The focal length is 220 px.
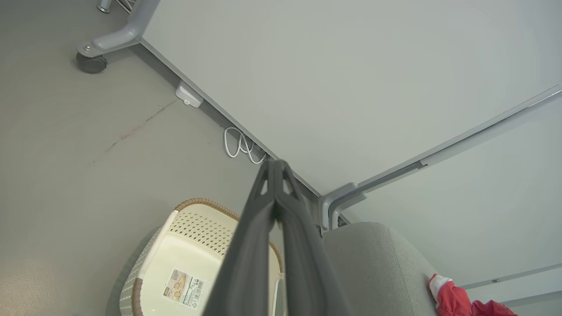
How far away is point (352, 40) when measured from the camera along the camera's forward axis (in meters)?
0.597

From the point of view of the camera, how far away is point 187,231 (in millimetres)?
498

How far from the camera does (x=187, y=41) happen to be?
650 mm

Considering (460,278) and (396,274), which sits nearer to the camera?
(396,274)

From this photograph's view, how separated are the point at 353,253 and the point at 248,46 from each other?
0.688 m

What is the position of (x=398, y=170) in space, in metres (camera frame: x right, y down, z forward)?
(0.464, 0.072, 0.854)

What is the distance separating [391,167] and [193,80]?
31.94 inches

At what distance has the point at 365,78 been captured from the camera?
656 mm

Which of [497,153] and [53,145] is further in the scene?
[497,153]

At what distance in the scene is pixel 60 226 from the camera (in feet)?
1.205

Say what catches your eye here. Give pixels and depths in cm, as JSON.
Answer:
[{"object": "basket", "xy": [184, 263], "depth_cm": 47.9}]

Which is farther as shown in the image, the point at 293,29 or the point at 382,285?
the point at 293,29

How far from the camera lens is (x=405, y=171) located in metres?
0.856

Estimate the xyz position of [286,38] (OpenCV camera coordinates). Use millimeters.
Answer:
(13, -328, 614)

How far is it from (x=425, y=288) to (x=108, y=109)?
933mm

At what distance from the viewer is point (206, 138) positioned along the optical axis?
0.754 metres

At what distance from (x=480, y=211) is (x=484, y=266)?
556mm

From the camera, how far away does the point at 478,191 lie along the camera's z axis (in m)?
0.862
